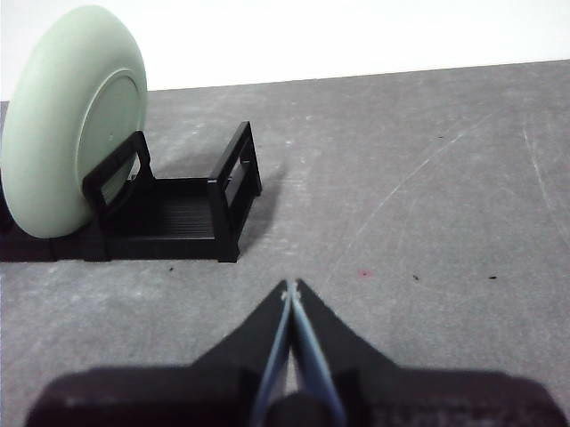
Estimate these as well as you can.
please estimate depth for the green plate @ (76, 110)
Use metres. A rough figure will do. Approx. 0.28 m.
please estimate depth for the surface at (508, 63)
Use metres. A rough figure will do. Approx. 0.70 m.
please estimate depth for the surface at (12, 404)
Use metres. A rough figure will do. Approx. 0.24 m.
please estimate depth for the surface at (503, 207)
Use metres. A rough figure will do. Approx. 0.36 m.
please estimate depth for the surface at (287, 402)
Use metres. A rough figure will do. Approx. 0.15 m.
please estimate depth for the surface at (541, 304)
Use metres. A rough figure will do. Approx. 0.26 m.
